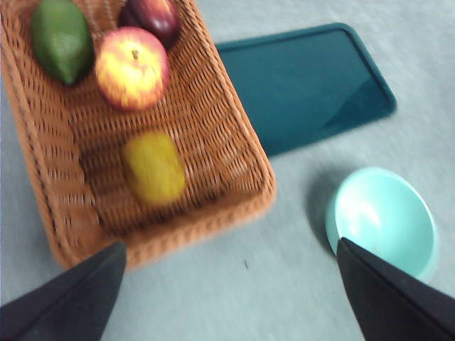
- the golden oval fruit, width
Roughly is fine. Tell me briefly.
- Just about 5 cm.
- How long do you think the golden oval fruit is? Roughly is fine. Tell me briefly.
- Roughly 7 cm at its longest.
